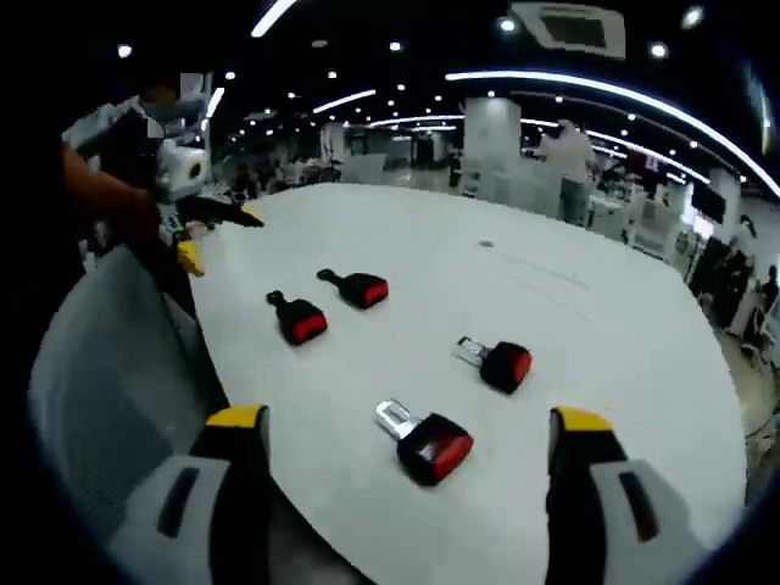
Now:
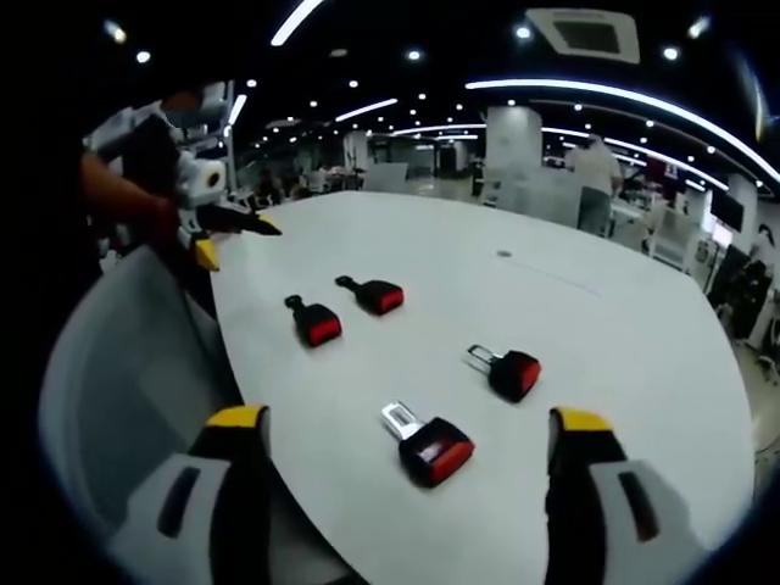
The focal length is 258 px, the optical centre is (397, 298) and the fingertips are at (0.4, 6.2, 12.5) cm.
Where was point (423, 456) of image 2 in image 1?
[423, 454]
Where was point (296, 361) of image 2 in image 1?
[282, 359]
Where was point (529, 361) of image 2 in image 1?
[520, 352]
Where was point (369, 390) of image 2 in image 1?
[361, 388]
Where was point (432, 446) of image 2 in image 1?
[431, 444]
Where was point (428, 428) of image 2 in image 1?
[425, 425]
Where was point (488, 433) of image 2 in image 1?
[483, 426]
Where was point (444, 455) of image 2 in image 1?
[444, 452]
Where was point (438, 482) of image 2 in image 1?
[438, 479]
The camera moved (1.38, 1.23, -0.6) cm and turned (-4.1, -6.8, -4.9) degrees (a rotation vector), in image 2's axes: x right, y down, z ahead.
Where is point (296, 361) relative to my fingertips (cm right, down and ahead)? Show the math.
Match in image 1: (282, 359)
Lens distortion: too large to triangulate
Depth by eye: about 29.1 cm
Right of the camera: about -12.4 cm
Down from the camera: about 7.7 cm
Offset = (right, down, depth) - fingertips = (-12.4, 7.7, 29.1) - (0.4, 6.2, 12.5) = (-12.8, 1.5, 16.6) cm
Would the fingertips close on that exact spot? no
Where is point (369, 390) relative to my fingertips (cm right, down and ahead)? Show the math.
Match in image 1: (361, 388)
Lens distortion: too large to triangulate
Depth by eye: about 25.4 cm
Right of the camera: about -2.9 cm
Down from the camera: about 9.6 cm
Offset = (right, down, depth) - fingertips = (-2.9, 9.6, 25.4) - (0.4, 6.2, 12.5) = (-3.3, 3.4, 12.9) cm
Would the fingertips close on that exact spot? no
